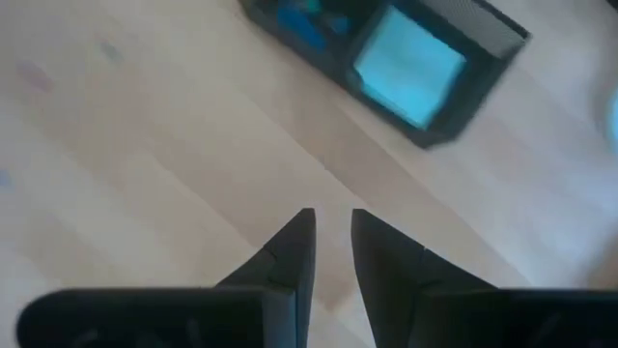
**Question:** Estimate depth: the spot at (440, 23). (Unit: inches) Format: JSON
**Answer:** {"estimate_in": 10.9}

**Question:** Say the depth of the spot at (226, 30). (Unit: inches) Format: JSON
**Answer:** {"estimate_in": 11.1}

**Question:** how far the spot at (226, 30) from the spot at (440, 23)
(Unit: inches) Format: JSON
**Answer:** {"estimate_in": 7.6}

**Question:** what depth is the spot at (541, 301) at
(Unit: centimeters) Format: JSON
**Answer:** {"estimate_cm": 3.4}

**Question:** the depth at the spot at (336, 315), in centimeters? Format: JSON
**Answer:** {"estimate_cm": 27.5}

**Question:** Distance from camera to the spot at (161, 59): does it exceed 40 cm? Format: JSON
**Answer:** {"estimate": false}

